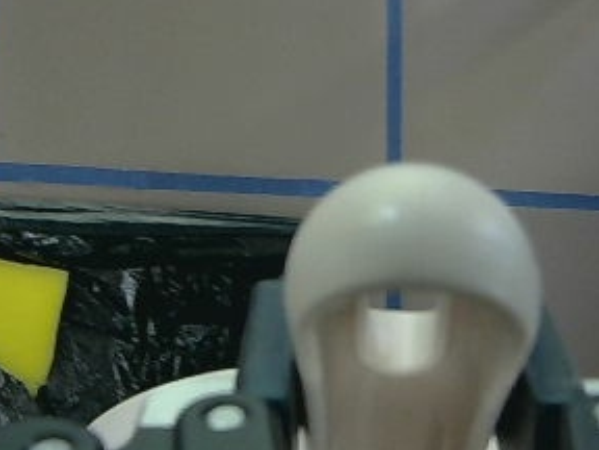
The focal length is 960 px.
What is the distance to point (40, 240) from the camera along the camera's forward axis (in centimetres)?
49.9

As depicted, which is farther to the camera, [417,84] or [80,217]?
[417,84]

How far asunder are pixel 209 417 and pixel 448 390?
0.05 metres

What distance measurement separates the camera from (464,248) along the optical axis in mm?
118

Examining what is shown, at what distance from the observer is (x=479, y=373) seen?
13.7 centimetres

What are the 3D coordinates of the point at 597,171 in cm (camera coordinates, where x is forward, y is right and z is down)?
(64.7, 20.2, -3.6)

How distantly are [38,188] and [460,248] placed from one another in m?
0.44

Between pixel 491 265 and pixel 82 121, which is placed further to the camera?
pixel 82 121

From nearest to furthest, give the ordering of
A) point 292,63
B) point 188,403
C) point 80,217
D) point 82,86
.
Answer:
point 188,403, point 80,217, point 82,86, point 292,63

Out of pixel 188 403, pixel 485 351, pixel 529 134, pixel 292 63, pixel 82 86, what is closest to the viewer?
pixel 188 403

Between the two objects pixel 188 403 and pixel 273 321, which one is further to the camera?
pixel 273 321

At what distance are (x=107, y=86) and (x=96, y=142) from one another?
3.3 cm

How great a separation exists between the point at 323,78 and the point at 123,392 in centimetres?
22.0

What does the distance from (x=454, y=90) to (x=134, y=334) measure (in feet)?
0.84

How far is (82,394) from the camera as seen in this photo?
1.681 ft

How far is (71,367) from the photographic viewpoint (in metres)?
0.51

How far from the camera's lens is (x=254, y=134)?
0.58 metres

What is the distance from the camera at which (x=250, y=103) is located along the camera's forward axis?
0.58m

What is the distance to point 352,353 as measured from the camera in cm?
14.4

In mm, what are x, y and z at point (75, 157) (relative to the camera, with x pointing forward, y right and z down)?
(542, -125, -38)

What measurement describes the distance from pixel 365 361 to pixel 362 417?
11 mm

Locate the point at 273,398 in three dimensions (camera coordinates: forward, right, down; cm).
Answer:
(12.0, -0.3, 2.1)

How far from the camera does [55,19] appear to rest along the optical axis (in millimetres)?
538
